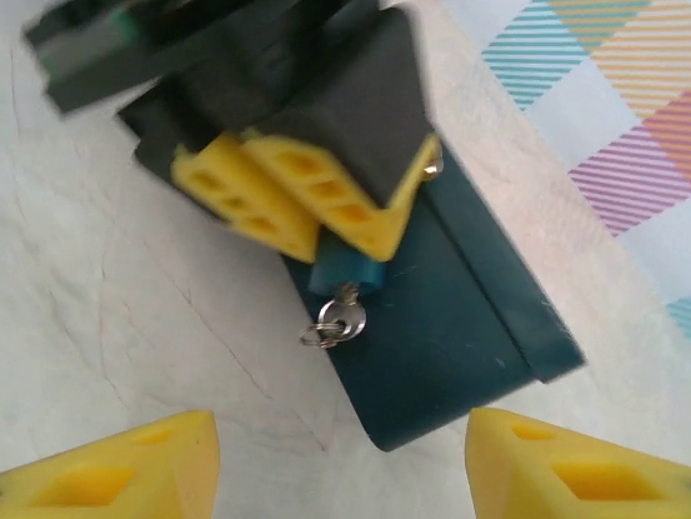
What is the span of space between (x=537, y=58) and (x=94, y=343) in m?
0.531

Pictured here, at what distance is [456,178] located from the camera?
17.1 cm

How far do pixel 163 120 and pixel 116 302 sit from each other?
123mm

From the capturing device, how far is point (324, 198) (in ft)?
0.416

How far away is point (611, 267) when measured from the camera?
48.8cm

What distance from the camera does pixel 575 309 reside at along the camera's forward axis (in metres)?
0.416

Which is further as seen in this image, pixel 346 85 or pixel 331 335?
pixel 331 335

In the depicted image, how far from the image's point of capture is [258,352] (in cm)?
24.3

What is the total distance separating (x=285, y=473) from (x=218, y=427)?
0.038m

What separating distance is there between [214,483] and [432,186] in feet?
0.386

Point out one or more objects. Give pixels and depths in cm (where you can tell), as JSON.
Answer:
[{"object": "padlock", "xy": [346, 272], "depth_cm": 15.7}, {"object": "small silvery ring", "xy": [338, 320]}]

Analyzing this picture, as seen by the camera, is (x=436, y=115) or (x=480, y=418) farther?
(x=436, y=115)

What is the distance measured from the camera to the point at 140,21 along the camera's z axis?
0.312 feet

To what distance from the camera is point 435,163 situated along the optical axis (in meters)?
0.167

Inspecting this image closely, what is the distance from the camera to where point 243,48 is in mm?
91

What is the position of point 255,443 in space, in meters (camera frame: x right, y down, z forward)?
(-0.041, 0.083, 0.222)

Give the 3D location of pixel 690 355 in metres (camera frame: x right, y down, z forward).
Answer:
(0.339, 0.095, 0.488)

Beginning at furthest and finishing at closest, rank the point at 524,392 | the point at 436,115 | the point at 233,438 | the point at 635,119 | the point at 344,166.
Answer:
the point at 635,119 > the point at 436,115 > the point at 524,392 > the point at 233,438 > the point at 344,166
